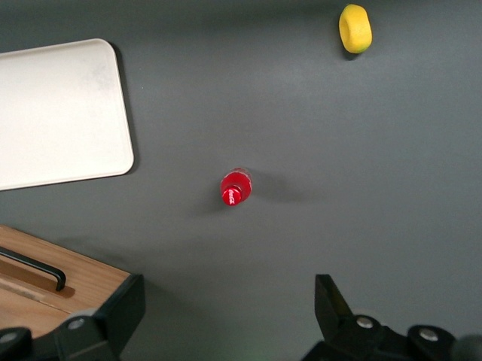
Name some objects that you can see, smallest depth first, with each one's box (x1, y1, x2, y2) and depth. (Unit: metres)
1. red bottle: [220, 168, 252, 206]; 0.423 m
2. wooden drawer box: [0, 226, 129, 338]; 0.471 m
3. yellow mango: [339, 4, 372, 53]; 0.516 m
4. white tray: [0, 39, 133, 190]; 0.596 m

